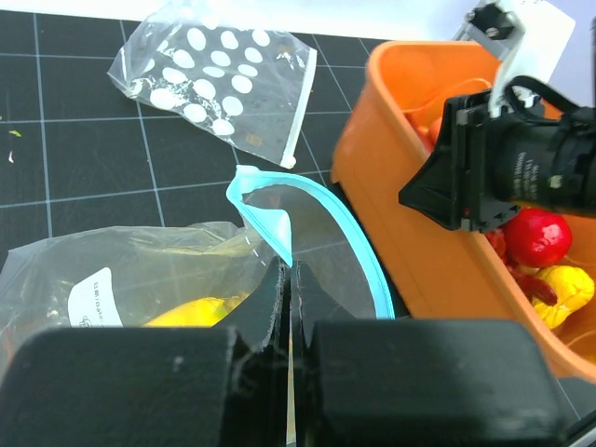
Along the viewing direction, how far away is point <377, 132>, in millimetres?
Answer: 393
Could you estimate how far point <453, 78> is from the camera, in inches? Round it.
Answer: 19
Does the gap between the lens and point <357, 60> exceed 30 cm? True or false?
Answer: true
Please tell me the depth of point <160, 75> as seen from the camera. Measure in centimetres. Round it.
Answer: 46
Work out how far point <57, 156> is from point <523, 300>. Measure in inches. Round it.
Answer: 19
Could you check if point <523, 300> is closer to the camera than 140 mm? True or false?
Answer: false
